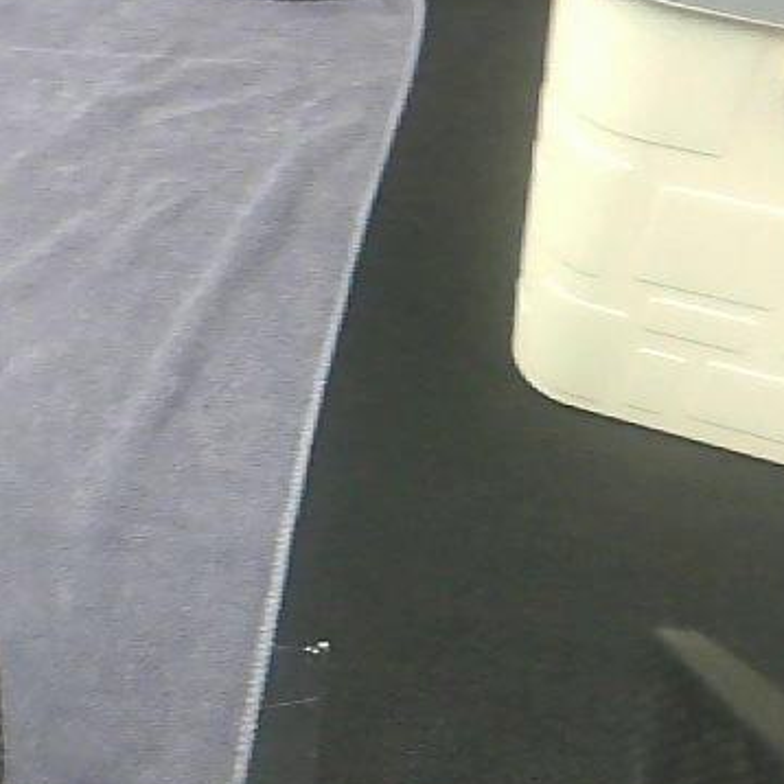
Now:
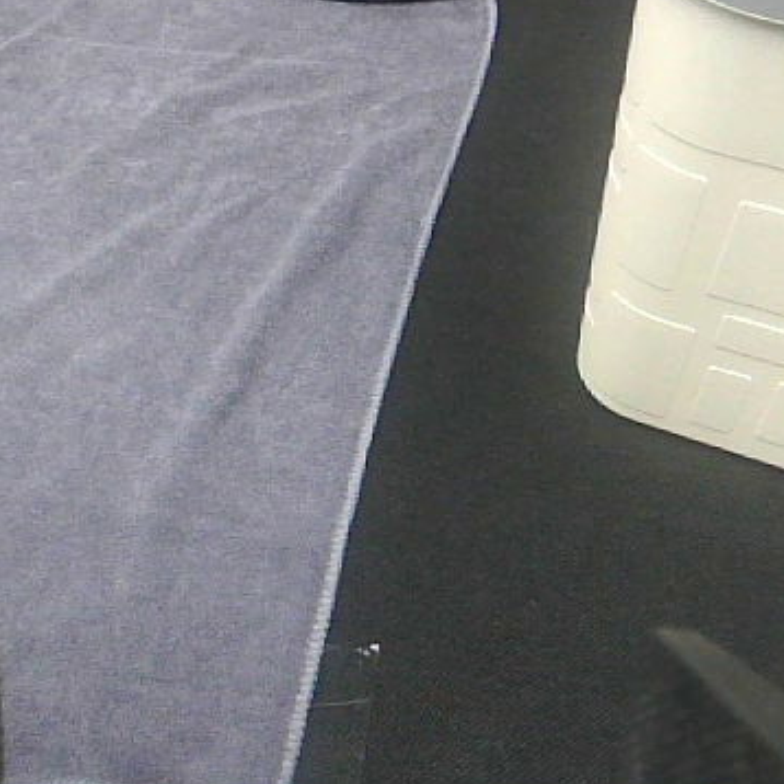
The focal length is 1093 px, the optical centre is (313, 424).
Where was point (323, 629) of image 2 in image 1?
[270, 630]
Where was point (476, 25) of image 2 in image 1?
[403, 19]
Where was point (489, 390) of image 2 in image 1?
[428, 383]
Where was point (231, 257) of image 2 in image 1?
[165, 259]
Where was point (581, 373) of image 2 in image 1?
[517, 361]
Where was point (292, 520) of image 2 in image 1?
[236, 521]
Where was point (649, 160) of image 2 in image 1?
[574, 149]
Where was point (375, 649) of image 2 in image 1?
[324, 647]
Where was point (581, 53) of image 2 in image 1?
[507, 44]
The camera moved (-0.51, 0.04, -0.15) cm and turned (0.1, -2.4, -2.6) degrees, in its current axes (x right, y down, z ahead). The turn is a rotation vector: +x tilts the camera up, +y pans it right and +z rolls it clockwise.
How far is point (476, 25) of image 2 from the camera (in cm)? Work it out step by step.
Same point in image 1: (403, 19)
Lens distortion: small
Corrected for the turn = (403, 19) rotated by (-0.1, 2.4, 2.6) degrees = (468, 25)
Shift in x = 468 − 476 = -8 px, too small to triangulate
Estimated depth ≈ 64.5 cm
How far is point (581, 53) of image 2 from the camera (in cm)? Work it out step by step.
Same point in image 1: (507, 44)
Lens distortion: small
Corrected for the turn = (507, 44) rotated by (-0.1, 2.4, 2.6) degrees = (572, 53)
Shift in x = 572 − 581 = -9 px, too small to triangulate
Estimated depth ≈ 62.8 cm
